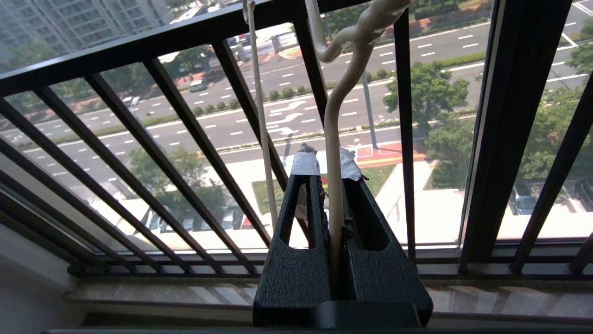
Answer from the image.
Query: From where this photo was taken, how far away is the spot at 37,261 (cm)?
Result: It's roughly 125.9 cm from the lens.
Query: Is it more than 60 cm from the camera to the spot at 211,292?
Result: Yes.
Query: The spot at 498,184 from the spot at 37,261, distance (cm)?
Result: roughly 169.2 cm
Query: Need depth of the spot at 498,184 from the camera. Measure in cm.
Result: It's about 62.8 cm away.
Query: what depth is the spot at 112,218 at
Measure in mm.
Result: The camera is 1065 mm from the spot at 112,218.
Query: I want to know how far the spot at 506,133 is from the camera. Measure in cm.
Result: Roughly 54.3 cm.
